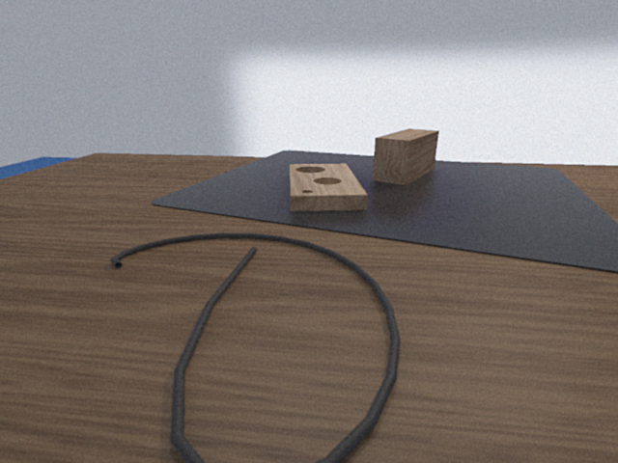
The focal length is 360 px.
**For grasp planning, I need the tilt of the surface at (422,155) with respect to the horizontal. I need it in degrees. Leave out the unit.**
90

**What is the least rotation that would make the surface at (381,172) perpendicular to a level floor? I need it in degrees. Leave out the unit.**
0

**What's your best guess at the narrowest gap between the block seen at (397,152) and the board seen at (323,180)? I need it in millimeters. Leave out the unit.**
25

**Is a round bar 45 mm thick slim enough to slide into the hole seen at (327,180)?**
no

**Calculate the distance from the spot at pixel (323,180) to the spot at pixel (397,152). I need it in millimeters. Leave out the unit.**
83

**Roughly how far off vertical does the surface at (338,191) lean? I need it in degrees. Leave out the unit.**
88

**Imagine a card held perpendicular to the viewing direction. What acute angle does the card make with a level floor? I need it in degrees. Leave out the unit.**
67

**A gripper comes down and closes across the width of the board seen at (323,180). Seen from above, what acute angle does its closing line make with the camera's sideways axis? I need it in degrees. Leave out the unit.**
3

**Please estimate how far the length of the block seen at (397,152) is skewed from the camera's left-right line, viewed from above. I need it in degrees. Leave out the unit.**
55

